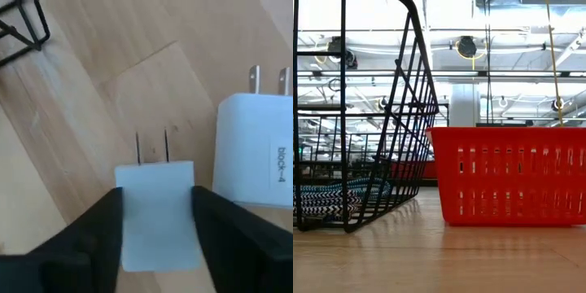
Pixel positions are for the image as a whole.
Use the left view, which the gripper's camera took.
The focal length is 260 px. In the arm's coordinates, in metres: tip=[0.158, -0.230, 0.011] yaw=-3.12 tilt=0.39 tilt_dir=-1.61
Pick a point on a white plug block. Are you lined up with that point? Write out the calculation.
White plug block: at (157, 213)
Where the gripper would land: (156, 195)
Gap right in the picture ~ 0.000 m
Gap up in the picture ~ -0.007 m
Picture right, in the arm's axes = (cos(yaw), sin(yaw)) = (cos(-3.12), sin(-3.12)) = (-1.000, -0.022)
Picture up, in the arm's axes = (-sin(yaw), cos(yaw)) = (0.022, -1.000)
Move = gap right * picture right + gap up * picture up = 0.000 * (-1.000, -0.022) + (-0.007) * (0.022, -1.000) = (0.000, 0.007) m
Target = tip + move = (0.158, -0.230) + (0.000, 0.007) = (0.158, -0.223) m
Length of the move = sqrt(0.000**2 + 0.007**2) = 0.007 m
Lined up (within 0.02 m)? 0.007 < 0.02, so yes
